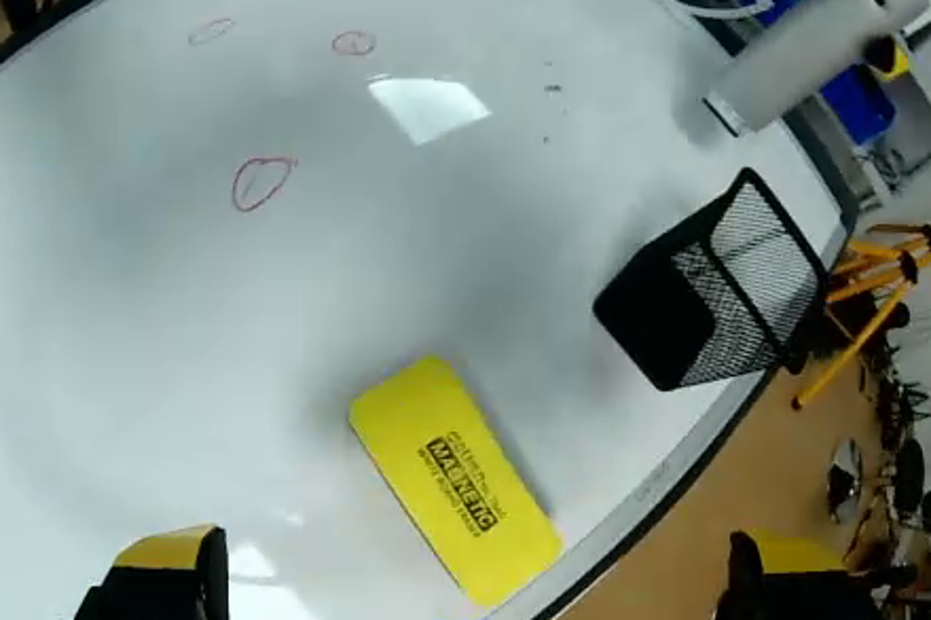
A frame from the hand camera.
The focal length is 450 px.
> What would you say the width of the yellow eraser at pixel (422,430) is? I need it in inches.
1.9 inches, roughly.
